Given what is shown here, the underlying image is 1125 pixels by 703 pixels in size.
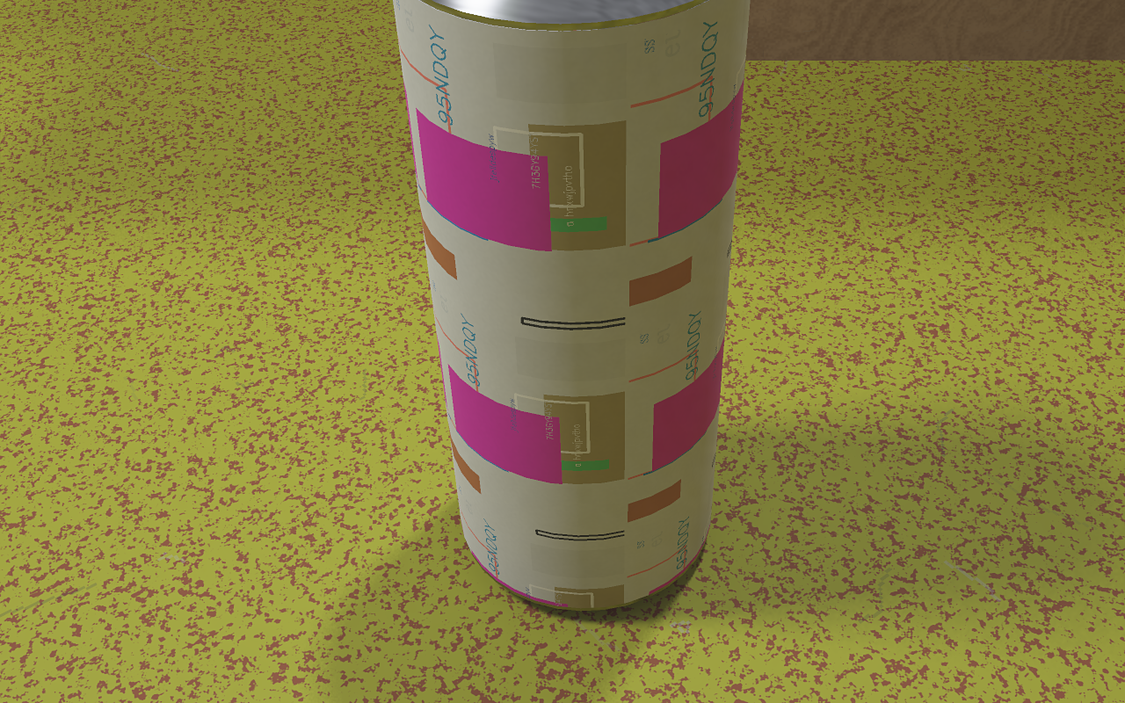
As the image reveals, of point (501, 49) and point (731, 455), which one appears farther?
point (731, 455)

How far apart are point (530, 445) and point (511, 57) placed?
2.96 inches

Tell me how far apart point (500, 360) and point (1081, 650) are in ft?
0.421

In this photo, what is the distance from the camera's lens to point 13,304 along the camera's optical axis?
32.9 centimetres

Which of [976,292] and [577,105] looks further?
[976,292]

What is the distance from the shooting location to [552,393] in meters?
0.206

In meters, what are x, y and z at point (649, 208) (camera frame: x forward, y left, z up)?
(0.183, -0.013, 0.021)

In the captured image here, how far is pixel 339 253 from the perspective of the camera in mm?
341

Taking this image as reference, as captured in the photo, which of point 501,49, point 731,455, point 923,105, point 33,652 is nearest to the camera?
point 501,49

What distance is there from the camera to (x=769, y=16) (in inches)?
15.80

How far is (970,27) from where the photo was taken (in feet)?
1.313

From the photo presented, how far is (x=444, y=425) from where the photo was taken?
290 millimetres

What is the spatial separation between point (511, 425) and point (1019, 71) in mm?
265

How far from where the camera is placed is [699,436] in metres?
0.227

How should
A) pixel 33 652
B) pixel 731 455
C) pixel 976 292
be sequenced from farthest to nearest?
1. pixel 976 292
2. pixel 731 455
3. pixel 33 652

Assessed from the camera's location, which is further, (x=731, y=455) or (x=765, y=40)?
(x=765, y=40)

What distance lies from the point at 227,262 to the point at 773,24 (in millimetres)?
191

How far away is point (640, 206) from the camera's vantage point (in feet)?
0.598

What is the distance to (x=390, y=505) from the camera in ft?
0.894

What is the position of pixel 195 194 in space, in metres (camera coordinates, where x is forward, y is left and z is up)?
(0.364, 0.107, 0.046)

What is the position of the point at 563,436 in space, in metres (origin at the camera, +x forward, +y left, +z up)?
(0.212, 0.000, -0.014)

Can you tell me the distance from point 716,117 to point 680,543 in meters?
0.094
